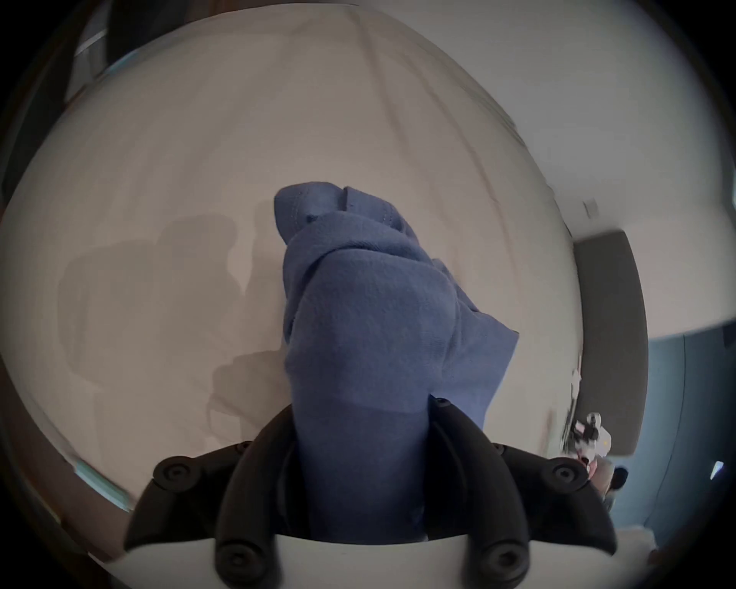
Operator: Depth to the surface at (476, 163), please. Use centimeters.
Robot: 32.7 centimeters
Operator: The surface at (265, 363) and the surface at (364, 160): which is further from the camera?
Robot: The surface at (364, 160)
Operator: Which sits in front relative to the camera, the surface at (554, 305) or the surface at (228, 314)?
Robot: The surface at (228, 314)
